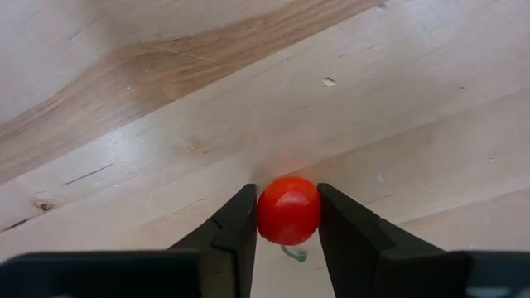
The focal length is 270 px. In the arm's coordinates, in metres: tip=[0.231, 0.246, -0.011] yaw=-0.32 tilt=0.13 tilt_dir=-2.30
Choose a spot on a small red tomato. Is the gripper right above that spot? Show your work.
Small red tomato: at (290, 198)
Going straight down, the gripper lands at: (291, 198)
Error right in the image ≈ 0.000 m
Error up in the image ≈ 0.009 m
Image right, in the arm's axes = (cos(yaw), sin(yaw)) = (cos(-0.32), sin(-0.32)) = (0.949, -0.315)
Image up, in the arm's axes = (-sin(yaw), cos(yaw)) = (0.315, 0.949)
Move = error right * image right + error up * image up = 0.000 * (0.949, -0.315) + 0.009 * (0.315, 0.949) = (0.003, 0.009) m
New position = tip + move = (0.231, 0.246) + (0.003, 0.009) = (0.234, 0.255) m
Distance to move = sqrt(0.003^2 + 0.009^2) = 0.009 m
Lined up (within 0.02 m)? 0.009 < 0.02, so yes
